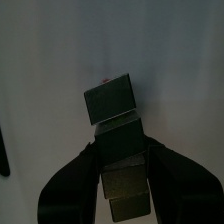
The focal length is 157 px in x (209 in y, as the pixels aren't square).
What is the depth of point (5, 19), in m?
0.17
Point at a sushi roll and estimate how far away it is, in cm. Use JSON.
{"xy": [111, 101], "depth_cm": 11.5}
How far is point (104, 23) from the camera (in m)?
0.16
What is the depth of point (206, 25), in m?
0.14
